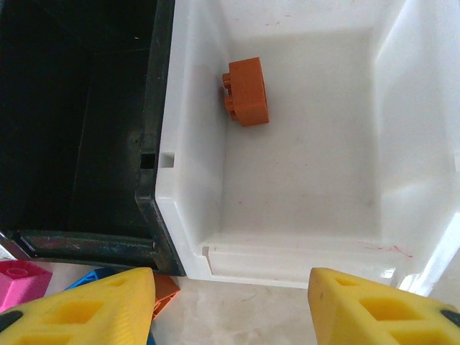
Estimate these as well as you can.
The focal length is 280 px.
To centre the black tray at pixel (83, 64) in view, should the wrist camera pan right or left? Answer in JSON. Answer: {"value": "left"}
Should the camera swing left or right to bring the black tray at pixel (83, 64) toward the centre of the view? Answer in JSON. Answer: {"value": "left"}
